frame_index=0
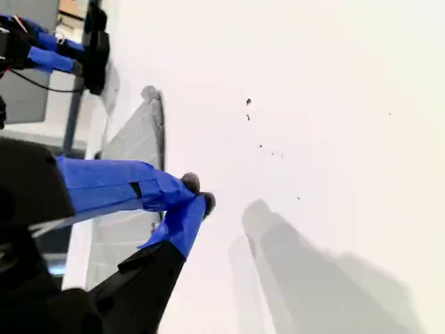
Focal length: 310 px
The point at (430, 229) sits ten centimetres from the camera.
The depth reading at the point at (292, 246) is fourteen centimetres.
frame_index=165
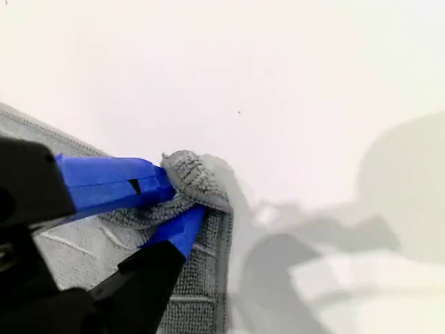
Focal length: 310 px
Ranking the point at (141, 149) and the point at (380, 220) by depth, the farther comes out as the point at (141, 149).
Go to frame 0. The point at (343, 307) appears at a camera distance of twelve centimetres.
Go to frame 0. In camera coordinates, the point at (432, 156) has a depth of ten centimetres.
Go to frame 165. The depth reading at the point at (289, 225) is thirteen centimetres.
